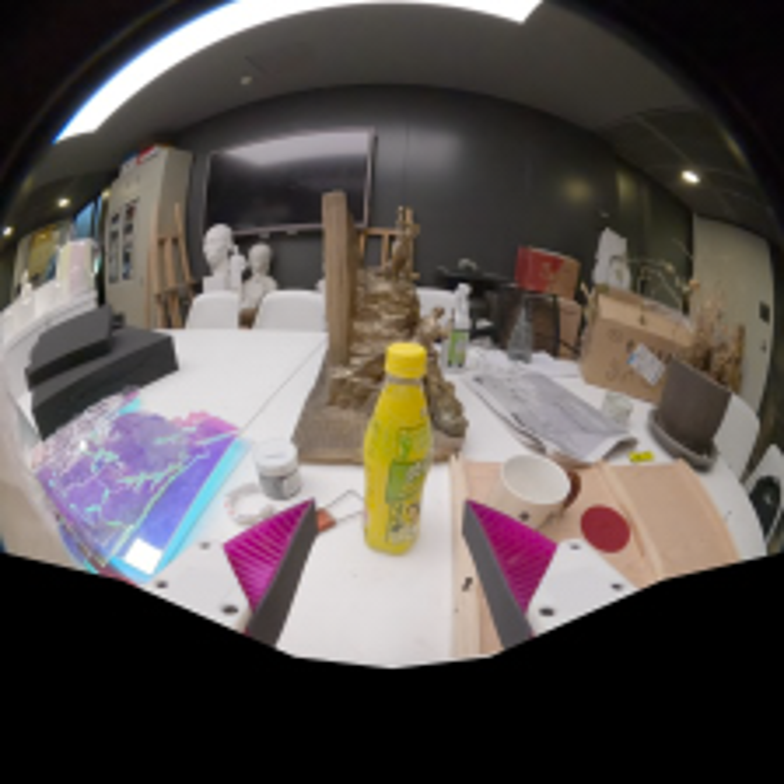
Nudge the small plastic bottle at 397,435 a little leftward in the picture: are the beige cup and the small plastic bottle at 397,435 then closer together or further apart?
A. closer together B. further apart
Answer:
B
If the photo were a map with north at the top, would the beige cup be south of the yellow cap at 407,362?
A. no B. yes
Answer:
B
Suppose I mirror this picture across its horizontal axis. Would the beige cup then appear on the right or left?
A. left B. right
Answer:
B
If the two objects were actually the same size, which would look smaller in the image, the yellow cap at 407,362 or the beige cup?
A. the yellow cap B. the beige cup
Answer:
B
